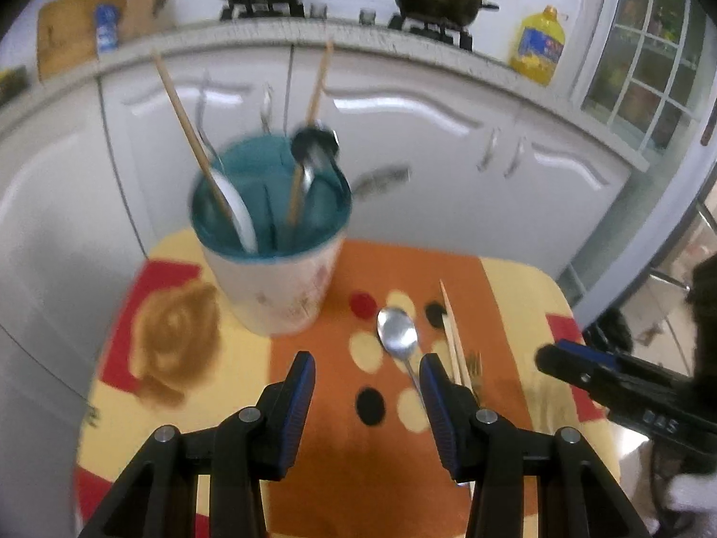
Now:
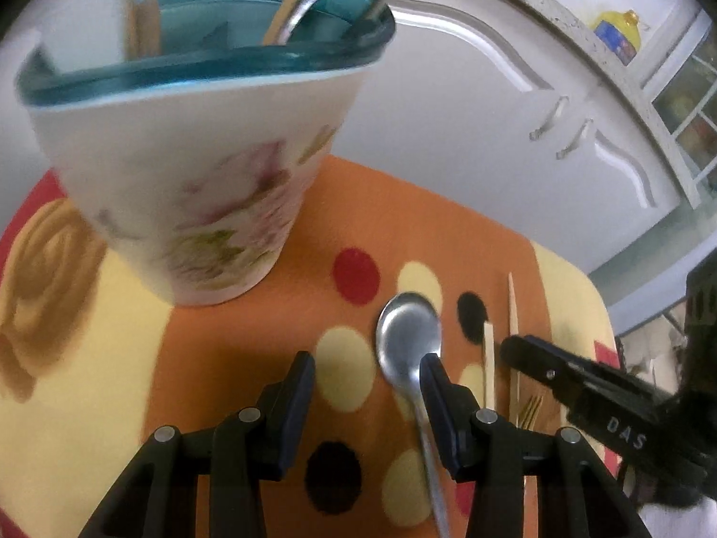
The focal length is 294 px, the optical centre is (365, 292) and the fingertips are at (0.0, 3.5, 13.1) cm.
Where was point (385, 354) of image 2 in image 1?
[384, 342]
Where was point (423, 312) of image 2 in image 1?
[401, 317]
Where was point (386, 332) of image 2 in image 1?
[382, 329]
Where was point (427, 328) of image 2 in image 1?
[404, 324]
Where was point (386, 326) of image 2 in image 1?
[382, 326]
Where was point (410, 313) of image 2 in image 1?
[393, 317]
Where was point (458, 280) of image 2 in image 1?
[424, 295]
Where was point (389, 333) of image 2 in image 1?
[384, 329]
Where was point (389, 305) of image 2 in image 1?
[381, 315]
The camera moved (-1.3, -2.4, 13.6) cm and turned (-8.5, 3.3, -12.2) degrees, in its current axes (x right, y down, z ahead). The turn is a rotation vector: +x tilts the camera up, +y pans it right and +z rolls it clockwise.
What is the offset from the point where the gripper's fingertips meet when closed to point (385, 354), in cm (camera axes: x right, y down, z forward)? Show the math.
Same point in image 1: (384, 342)
Lens distortion: small
Corrected for the turn = (384, 342) rotated by (8.5, -3.3, 12.2) degrees = (361, 299)
Disparity in y = 299 - 354 = -55 px
Pixels from centre = 299 - 292 = 7 px
Depth = (focal length · move down - pixels from centre · move ahead) / disparity = (294 · (-2.4) - 7 · 13.6) / (-55) = (-705.6 - 95.2) / (-55) = -800.8 / (-55) = 14.6 cm
Right of the camera = (x - centre x) · depth / focal length = (385 - 365) · 14.6 / 294 = 1.0 cm
Down from the camera = (y - centre y) · depth / focal length = (354 - 292) · 14.6 / 294 = 3.1 cm
From the fingertips = (right, down, depth) - fingertips = (1.0, 3.1, 14.6) - (0.0, 3.5, 13.1) = (1.0, -0.4, 1.5) cm
Would the fingertips close on that exact spot? no
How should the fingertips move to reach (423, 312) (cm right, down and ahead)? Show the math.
Same point in image 1: (401, 317)
Lens distortion: small
Corrected for the turn = (401, 317) rotated by (8.5, -3.3, 12.2) degrees = (382, 279)
Disparity in x = 382 - 423 = -41 px
Pixels from centre = 382 - 365 = 17 px
Depth = (focal length · move right - pixels from centre · move ahead) / disparity = (294 · (-1.3) - 17 · 13.6) / (-41) = (-382.2 - 231.2) / (-41) = -613.4 / (-41) = 15.0 cm
Right of the camera = (x - centre x) · depth / focal length = (423 - 365) · 15.0 / 294 = 3.0 cm
Down from the camera = (y - centre y) · depth / focal length = (312 - 292) · 15.0 / 294 = 1.0 cm
From the fingertips = (right, down, depth) - fingertips = (3.0, 1.0, 15.0) - (0.0, 3.5, 13.1) = (3.0, -2.5, 1.9) cm
Would the fingertips close on that exact spot? no
